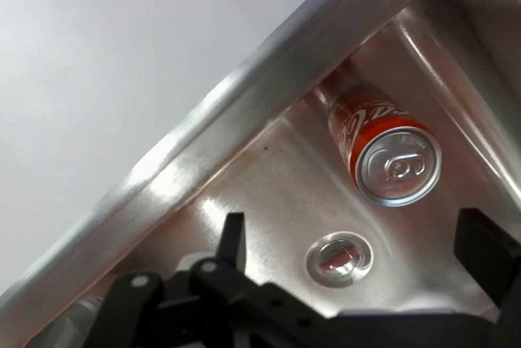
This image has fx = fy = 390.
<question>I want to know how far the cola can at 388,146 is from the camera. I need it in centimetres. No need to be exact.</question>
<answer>24cm</answer>
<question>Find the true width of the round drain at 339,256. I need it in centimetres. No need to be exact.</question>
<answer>7cm</answer>
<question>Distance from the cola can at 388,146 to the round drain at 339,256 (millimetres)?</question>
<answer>187mm</answer>
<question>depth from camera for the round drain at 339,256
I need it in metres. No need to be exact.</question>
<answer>0.40m</answer>
